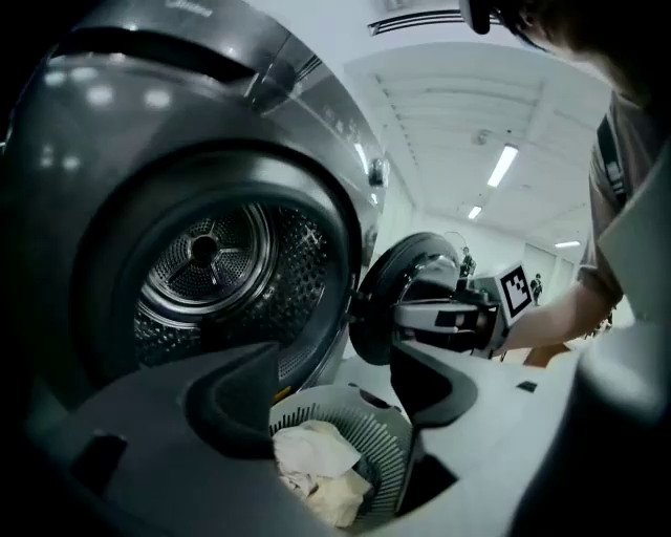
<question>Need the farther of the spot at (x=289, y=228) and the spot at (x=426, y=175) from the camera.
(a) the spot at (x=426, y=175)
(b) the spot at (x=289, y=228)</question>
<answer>(a) the spot at (x=426, y=175)</answer>
